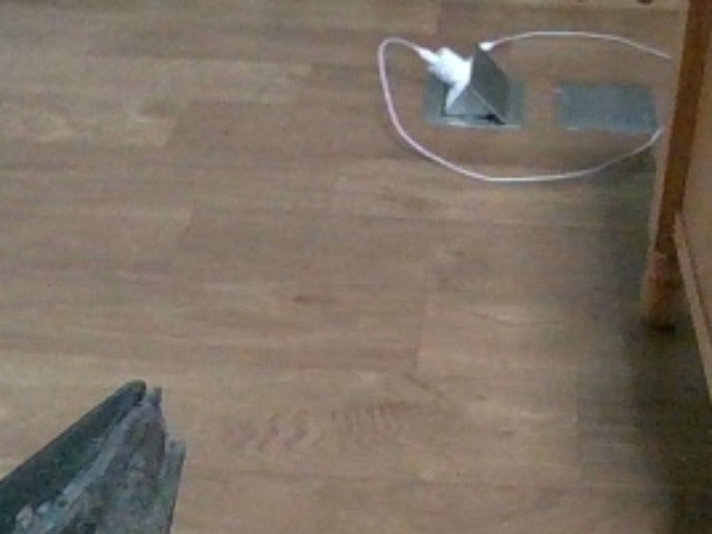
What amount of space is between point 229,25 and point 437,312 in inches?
27.38

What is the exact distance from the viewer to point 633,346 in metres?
0.928

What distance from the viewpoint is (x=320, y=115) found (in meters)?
1.297

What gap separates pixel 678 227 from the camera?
82.7cm

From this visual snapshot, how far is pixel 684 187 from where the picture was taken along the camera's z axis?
816 millimetres

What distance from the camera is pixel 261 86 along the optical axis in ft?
4.455

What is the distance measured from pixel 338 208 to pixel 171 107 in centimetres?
30.7

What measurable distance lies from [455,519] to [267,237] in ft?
1.333

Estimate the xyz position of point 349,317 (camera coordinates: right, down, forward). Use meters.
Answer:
(-0.004, 0.045, 0.984)

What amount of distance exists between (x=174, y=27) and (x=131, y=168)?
37.5 cm

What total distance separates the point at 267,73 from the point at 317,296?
1.572 feet

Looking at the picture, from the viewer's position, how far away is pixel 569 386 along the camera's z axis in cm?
89.3

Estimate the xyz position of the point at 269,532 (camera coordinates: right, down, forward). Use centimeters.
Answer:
(-6.0, 19.0, 78.7)

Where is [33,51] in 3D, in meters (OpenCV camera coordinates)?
(-0.422, -0.286, 1.451)

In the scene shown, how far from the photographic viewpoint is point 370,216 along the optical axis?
1116mm

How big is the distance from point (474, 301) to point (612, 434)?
20.4cm

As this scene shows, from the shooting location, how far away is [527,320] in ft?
3.175

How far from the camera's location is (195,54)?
1.439 m
